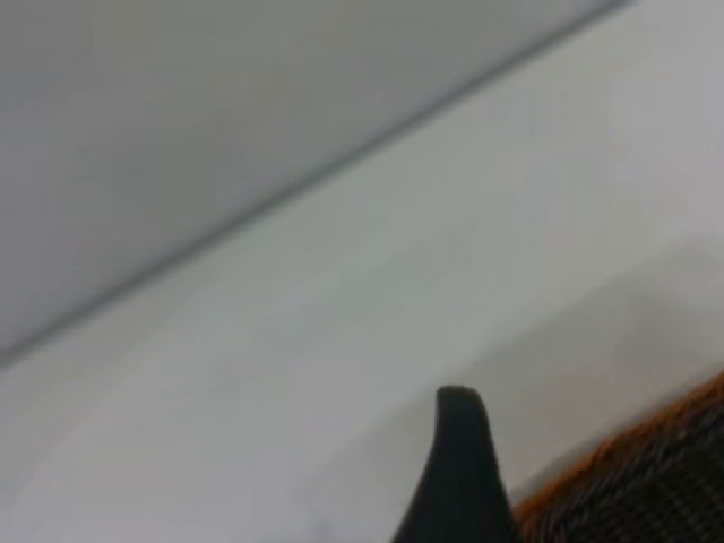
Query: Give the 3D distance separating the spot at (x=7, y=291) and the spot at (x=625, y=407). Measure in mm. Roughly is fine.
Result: 476
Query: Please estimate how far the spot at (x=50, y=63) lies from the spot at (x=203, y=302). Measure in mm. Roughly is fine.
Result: 237
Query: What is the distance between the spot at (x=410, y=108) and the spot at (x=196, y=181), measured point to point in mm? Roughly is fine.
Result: 208
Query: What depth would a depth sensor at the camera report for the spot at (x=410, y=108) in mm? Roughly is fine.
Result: 633
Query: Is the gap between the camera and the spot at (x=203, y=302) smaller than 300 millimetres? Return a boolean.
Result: false
